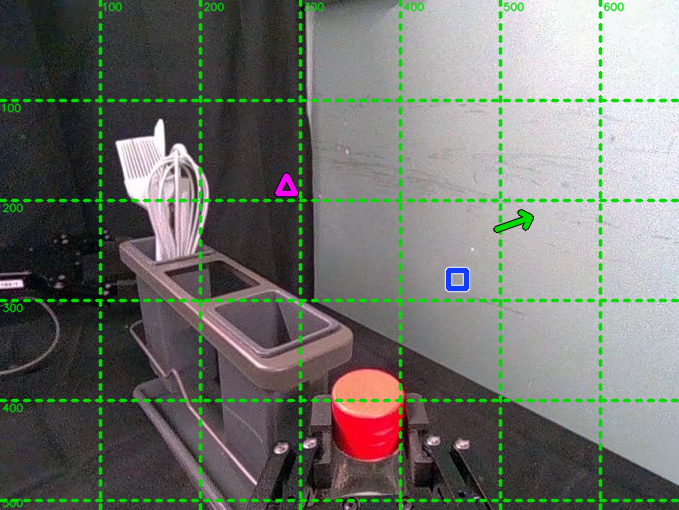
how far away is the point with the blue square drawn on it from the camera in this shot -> around 79.9cm
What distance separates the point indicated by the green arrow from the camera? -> around 67.4cm
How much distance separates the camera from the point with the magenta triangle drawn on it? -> around 99.4cm
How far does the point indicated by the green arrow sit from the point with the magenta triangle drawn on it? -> around 55.0cm
